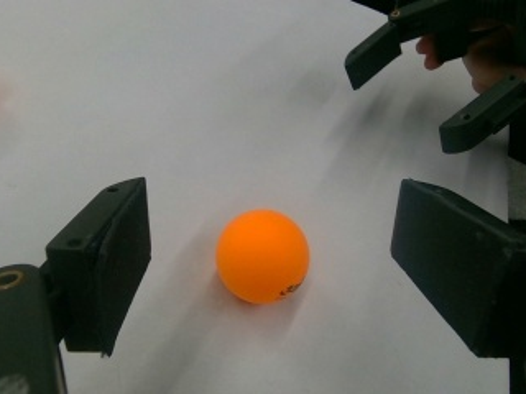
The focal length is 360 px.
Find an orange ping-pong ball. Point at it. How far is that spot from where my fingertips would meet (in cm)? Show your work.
Where the fingertips would meet: pixel (267, 203), depth ≈ 11.2 cm
Orange ping-pong ball: pixel (262, 253), depth ≈ 13.8 cm
Ahead = object depth − fingertip depth = 13.8 − 11.2 = 2.6 cm
Right of the fingertips ≈ 0.1 cm
Down from the fingertips ≈ 2.0 cm
Distance = √(ahead² + right² + down²) = √(2.6² + 0.1² + 2.0²) = 3.3 cm
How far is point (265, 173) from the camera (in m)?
0.21
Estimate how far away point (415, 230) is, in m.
0.09
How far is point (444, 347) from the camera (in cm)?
16.7
